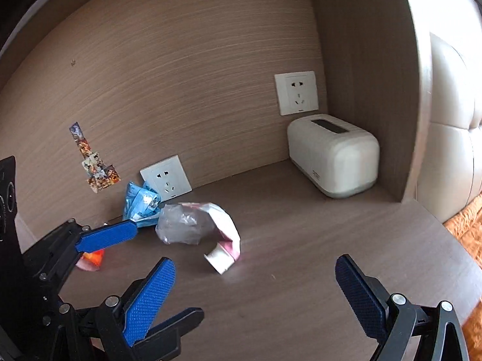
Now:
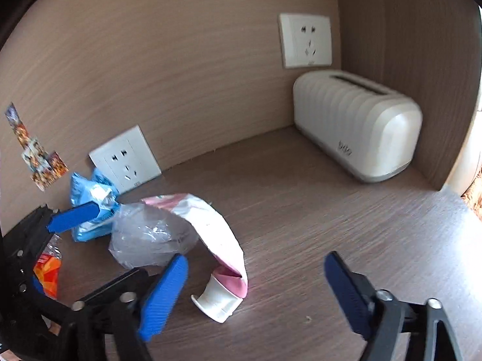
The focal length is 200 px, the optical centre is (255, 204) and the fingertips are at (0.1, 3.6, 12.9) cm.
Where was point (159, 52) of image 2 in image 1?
[192, 105]
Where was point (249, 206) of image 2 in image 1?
[250, 211]
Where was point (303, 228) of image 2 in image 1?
[283, 225]
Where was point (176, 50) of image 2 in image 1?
[204, 103]
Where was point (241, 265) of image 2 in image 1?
[236, 239]
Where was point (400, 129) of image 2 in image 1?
[352, 157]
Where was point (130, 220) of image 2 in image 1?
[171, 213]
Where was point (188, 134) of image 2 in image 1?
[212, 163]
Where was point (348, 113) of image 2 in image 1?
[316, 147]
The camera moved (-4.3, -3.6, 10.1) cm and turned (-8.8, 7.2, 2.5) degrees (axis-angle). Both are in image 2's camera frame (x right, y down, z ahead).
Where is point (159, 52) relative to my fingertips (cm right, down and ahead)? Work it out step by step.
Match in image 1: (192, 105)
Lens distortion: too large to triangulate
Depth ≈ 16.2 cm
Right of the camera ≈ -11.1 cm
Down from the camera ≈ -17.7 cm
Offset = (right, down, depth) - fingertips = (-11.1, -17.7, 16.2) - (0.1, 3.6, 12.9) = (-11.2, -21.3, 3.3) cm
Would closing now pinch that exact spot? no
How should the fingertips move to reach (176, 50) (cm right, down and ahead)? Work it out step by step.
Match in image 1: (204, 103)
Lens distortion: too large to triangulate
Depth ≈ 16.8 cm
Right of the camera ≈ -9.2 cm
Down from the camera ≈ -18.2 cm
Offset = (right, down, depth) - fingertips = (-9.2, -18.2, 16.8) - (0.1, 3.6, 12.9) = (-9.3, -21.8, 3.9) cm
Would closing now pinch that exact spot? no
